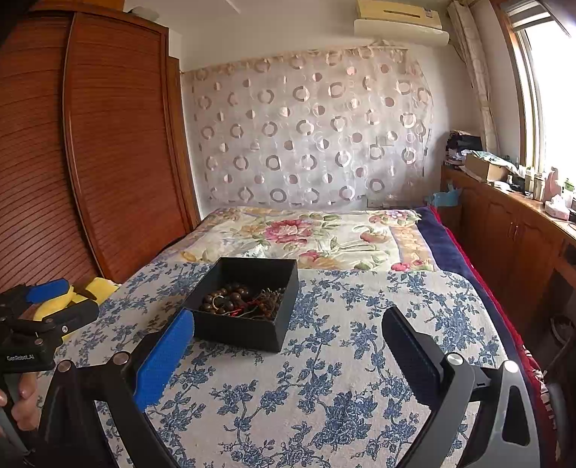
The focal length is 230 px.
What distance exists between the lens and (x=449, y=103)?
153.2 centimetres

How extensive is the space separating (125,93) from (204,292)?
3.821ft

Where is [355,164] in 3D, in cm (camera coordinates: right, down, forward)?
(61.7, -64.1, 199.6)

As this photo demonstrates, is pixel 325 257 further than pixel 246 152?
No

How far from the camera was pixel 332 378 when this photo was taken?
0.212m

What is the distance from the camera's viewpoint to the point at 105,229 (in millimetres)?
794

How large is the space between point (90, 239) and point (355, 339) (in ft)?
3.323

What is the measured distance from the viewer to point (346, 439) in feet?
0.470

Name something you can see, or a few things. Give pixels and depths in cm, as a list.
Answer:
- black box (247, 304): 29.9 cm

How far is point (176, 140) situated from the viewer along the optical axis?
126.1 centimetres

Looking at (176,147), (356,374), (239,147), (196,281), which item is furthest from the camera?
(239,147)

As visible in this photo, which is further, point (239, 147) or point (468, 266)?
point (239, 147)

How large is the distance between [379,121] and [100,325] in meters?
2.201

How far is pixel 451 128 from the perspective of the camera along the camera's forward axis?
163.0 centimetres

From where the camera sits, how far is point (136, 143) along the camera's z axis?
3.124 ft

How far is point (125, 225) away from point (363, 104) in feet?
6.507

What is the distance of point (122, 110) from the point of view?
80.6 cm

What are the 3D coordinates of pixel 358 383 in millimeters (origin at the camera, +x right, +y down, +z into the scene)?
(75, 156, 201)
